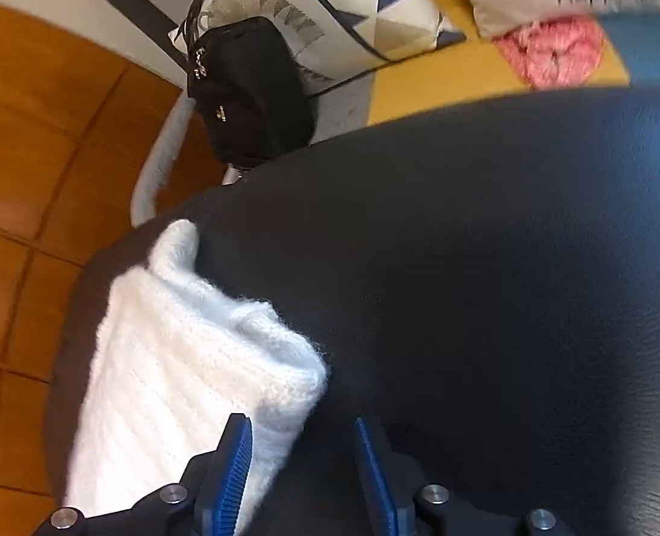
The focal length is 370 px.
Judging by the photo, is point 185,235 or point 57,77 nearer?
point 185,235

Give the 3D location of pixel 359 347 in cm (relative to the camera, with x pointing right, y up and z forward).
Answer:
(1.2, -3.3, 15.4)

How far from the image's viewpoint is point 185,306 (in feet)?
0.621

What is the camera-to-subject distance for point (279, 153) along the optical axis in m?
0.555

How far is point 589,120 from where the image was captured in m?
0.118

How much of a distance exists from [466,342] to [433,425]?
3.1cm

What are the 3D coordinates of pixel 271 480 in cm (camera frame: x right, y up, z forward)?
(-2.6, -9.6, 15.0)

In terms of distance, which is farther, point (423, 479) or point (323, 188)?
point (323, 188)

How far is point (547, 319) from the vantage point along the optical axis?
10.7cm

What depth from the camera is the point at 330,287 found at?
17.9cm

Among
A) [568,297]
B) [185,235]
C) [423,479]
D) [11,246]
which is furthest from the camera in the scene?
[11,246]

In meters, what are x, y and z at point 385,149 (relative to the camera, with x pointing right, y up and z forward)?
(0.030, 0.064, 0.192)

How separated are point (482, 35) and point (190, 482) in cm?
58.0

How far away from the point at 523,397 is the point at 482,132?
0.375 ft

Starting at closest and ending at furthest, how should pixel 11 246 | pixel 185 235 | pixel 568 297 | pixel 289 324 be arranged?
pixel 568 297
pixel 289 324
pixel 185 235
pixel 11 246

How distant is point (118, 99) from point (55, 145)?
262 mm

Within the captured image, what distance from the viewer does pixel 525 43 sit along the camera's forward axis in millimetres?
372

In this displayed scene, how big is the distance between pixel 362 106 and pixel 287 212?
39.8 centimetres

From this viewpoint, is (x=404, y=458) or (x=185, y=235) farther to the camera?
(x=185, y=235)

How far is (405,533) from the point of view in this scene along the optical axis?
0.197 ft

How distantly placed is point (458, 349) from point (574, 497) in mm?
66

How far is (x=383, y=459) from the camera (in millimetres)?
85

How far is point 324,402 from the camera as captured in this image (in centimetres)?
15.3
